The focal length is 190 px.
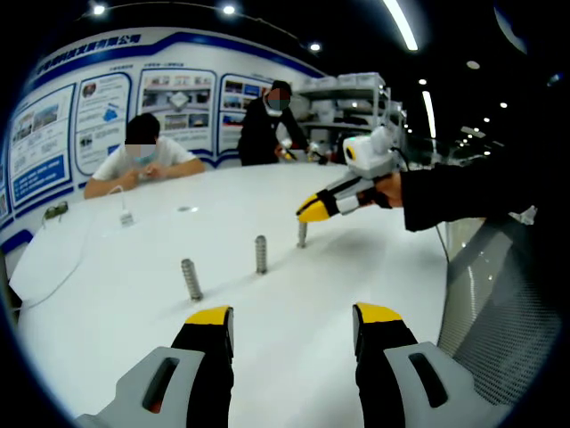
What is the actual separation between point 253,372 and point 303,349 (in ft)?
0.179

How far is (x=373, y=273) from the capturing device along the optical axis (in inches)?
10.59

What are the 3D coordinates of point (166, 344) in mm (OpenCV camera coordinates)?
(-126, 130, 131)

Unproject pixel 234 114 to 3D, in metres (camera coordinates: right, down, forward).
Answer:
(-0.705, -1.323, 2.084)

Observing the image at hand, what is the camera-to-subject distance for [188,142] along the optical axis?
5.916 feet

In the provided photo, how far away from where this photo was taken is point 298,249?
32.8cm

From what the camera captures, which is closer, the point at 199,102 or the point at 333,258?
the point at 333,258

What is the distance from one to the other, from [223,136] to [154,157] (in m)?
1.464

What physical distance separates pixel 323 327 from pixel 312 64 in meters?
3.914

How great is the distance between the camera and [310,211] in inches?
11.45

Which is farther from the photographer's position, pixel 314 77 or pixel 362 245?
pixel 314 77

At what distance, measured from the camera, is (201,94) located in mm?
1666

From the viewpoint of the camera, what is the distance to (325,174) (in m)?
1.105

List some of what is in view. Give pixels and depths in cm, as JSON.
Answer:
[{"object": "springs", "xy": [260, 254], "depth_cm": 24.9}]

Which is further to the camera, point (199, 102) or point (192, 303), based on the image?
point (199, 102)

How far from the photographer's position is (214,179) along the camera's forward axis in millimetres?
822

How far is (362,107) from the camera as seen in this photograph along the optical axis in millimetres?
3292

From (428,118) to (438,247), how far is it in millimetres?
5585
